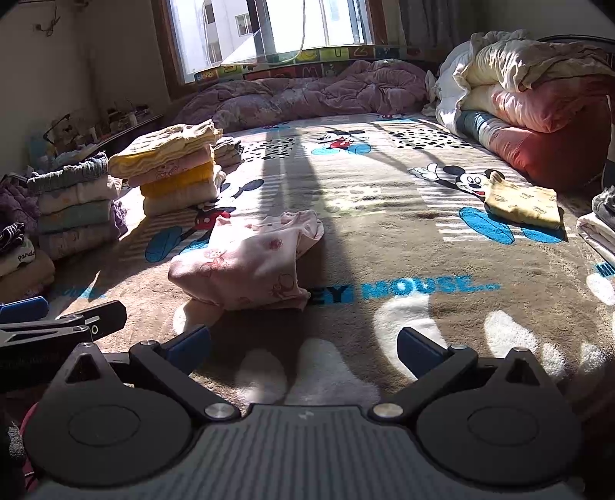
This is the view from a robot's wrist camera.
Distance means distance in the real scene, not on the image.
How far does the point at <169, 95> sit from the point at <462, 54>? 185.5 cm
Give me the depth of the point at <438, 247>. 38.7 cm
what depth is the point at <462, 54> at 73.5 cm
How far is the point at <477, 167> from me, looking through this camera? 61.1 cm
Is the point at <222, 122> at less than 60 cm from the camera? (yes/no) no
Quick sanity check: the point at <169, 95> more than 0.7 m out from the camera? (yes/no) yes
